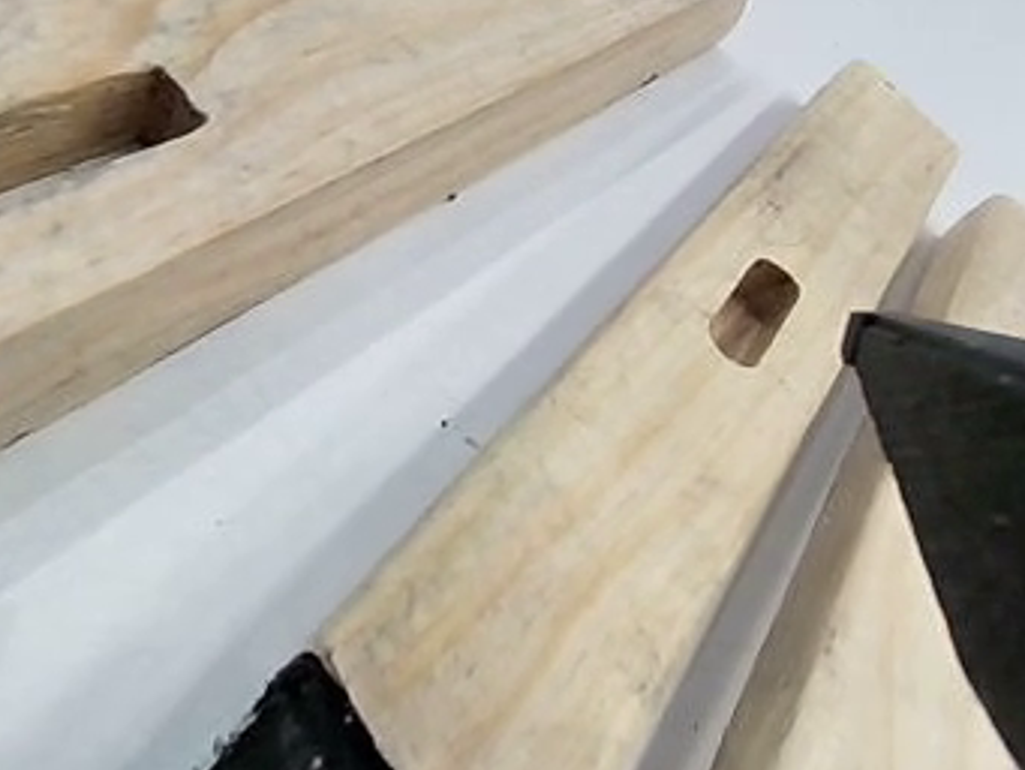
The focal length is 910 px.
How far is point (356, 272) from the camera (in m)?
0.156
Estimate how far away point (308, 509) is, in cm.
12.8
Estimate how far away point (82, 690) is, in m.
0.105
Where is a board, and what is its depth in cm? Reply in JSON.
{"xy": [434, 765], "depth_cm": 9.5}
